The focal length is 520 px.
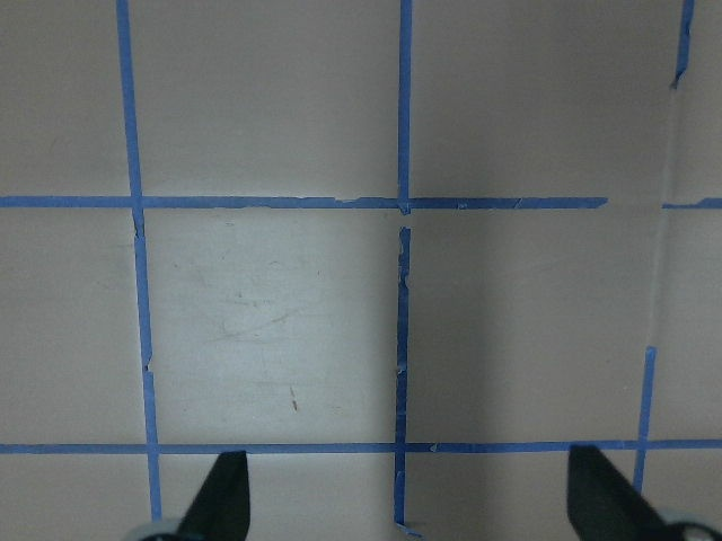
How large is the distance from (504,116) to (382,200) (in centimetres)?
13.1

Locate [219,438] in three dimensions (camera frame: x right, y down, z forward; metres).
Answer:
(-0.144, 0.166, 0.512)

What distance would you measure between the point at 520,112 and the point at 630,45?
0.11 meters

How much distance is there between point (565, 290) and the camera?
0.49 meters

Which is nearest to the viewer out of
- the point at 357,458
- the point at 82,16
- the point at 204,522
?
the point at 204,522

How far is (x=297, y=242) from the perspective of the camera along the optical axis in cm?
47.9

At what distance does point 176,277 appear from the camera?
0.48m

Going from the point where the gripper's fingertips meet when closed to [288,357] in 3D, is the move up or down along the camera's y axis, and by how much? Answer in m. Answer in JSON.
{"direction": "down", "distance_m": 0.026}

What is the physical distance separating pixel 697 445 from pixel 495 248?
11.75 inches

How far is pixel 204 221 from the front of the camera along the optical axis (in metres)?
0.47

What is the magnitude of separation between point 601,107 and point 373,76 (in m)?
0.20

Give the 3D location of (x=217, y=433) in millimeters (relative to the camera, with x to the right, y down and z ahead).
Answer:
(-146, 161, 511)

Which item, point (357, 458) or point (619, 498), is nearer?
point (619, 498)

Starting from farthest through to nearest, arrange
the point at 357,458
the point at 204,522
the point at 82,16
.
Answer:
the point at 357,458
the point at 82,16
the point at 204,522

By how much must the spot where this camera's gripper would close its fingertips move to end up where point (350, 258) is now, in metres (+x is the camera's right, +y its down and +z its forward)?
(-0.026, -0.069, 0.323)

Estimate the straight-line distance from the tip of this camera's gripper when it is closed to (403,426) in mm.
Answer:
368

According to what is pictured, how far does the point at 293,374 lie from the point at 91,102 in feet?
0.99

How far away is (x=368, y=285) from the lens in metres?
0.49

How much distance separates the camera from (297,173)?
0.47 metres

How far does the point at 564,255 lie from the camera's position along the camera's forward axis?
0.49 meters

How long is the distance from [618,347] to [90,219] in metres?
0.51

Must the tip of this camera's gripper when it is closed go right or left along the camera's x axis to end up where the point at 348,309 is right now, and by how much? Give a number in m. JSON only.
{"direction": "left", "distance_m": 0.029}

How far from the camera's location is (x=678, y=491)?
538 millimetres

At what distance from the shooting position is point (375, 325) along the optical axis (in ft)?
1.62

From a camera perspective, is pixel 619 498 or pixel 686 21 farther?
pixel 686 21

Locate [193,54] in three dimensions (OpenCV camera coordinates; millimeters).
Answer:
(-148, -185, 447)
